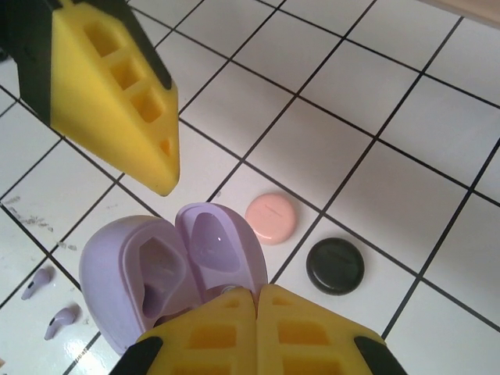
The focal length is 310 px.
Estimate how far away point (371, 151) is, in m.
0.315
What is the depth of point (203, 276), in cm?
9.1
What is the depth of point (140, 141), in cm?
10.2
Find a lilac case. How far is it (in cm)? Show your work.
Pixel: (150, 269)
Endpoints: (85, 300), (253, 233)
Apparent size = √((253 − 85)² + (300 − 233)²) = 181 px
Real size ≈ 4.9 cm
Depth = focal length × real size / apparent size = 310 × 4.9 / 181 = 8.4 cm
